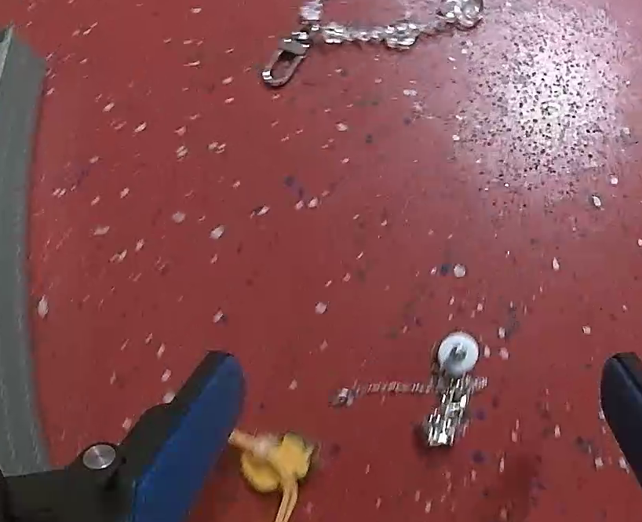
**Question:** Depth reading at point (475, 49)? Roughly is fine.
**Answer:** Approx. 173 millimeters.

**Question:** Looking at this photo, what's the depth of point (111, 322)? Roughly is fine.
**Answer:** Approx. 171 millimeters.

**Question:** camera to point (526, 346) distance pls
Roughly is fine.
**Answer:** Approx. 146 millimeters.

**Question:** how far past point (383, 489) is point (436, 83), depth-wise
Roughly is fine.
**Answer:** Approx. 29 millimeters.

**Question:** What's the distance to point (399, 251) from the camera position? Roughly is fine.
**Answer:** Approx. 160 millimeters.

**Question:** Under 80 millimeters from the camera, point (426, 138)?
**Answer:** Nope.

**Question:** Find the distance between point (399, 251) and point (111, 322). Roughly is fine.
**Answer:** Approx. 111 millimeters.

**Question:** I'm wondering how far point (436, 83) is from point (383, 489). Roughly is fine.
**Answer:** Approx. 147 millimeters.

